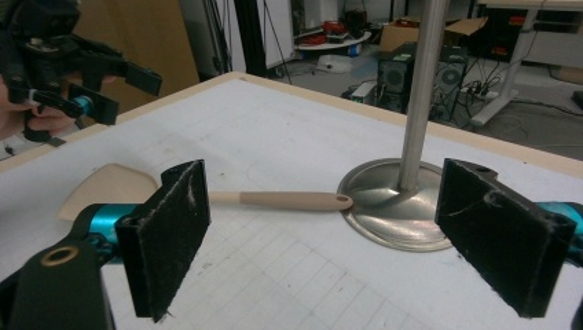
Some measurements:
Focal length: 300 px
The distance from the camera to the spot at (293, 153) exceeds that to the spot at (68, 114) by 18.5 cm.
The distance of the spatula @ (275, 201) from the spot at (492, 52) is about 271.1 cm.
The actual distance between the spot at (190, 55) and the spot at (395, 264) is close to 203.4 cm.
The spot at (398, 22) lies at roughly 247.2 cm from the camera.
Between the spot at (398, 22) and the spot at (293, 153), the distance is 251.0 cm.
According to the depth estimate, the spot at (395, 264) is 26.7 cm from the camera.
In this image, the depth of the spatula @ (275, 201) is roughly 32.7 cm.
